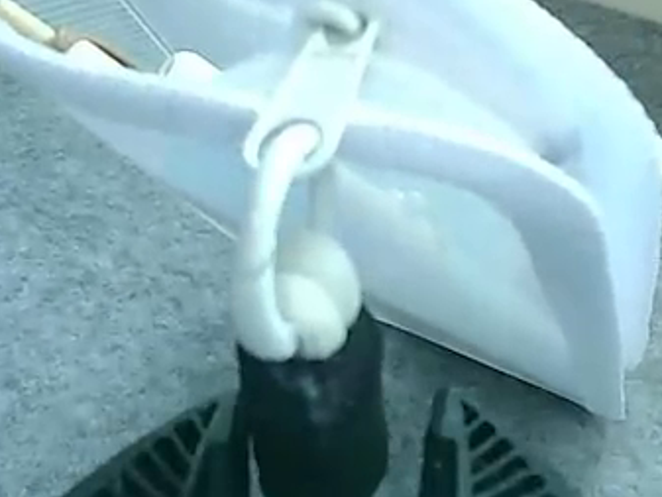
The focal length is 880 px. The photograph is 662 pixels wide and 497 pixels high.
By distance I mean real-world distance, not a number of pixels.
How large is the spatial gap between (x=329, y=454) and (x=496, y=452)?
0.072 ft

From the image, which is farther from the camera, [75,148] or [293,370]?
[75,148]

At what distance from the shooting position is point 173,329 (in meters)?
0.30

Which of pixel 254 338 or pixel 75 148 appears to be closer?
pixel 254 338

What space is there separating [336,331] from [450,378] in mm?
180

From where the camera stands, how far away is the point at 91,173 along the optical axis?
36.8cm

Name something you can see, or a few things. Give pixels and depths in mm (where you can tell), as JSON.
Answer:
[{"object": "zip cord", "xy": [275, 219]}, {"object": "zip slider", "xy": [321, 71], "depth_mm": 103}]

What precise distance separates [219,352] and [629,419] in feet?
0.43

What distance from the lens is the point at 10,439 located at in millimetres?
267

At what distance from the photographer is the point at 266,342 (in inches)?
4.08

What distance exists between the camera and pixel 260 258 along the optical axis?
98 millimetres

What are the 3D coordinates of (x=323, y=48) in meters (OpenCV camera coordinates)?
(-0.001, -0.024, 0.105)

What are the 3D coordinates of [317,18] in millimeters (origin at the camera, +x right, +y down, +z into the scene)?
(-2, -28, 108)

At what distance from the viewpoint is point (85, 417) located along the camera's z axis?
0.27 m

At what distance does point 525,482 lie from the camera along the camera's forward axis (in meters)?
0.11

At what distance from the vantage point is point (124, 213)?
34.8 cm

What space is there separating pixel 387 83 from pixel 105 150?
29.5 cm

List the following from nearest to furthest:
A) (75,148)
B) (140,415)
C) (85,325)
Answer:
1. (140,415)
2. (85,325)
3. (75,148)
